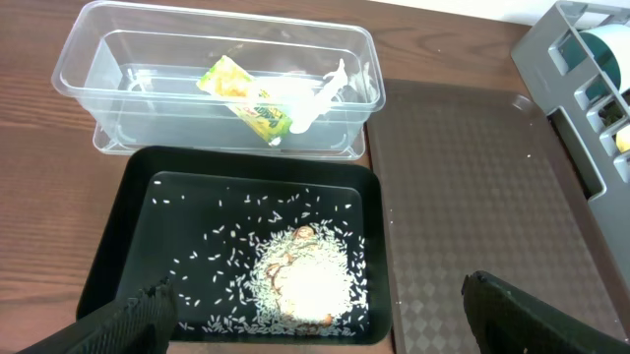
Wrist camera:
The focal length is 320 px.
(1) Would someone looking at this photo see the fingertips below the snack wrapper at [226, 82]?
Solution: Yes.
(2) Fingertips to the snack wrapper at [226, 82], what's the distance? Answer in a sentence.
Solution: The fingertips are 14.6 inches from the snack wrapper at [226, 82].
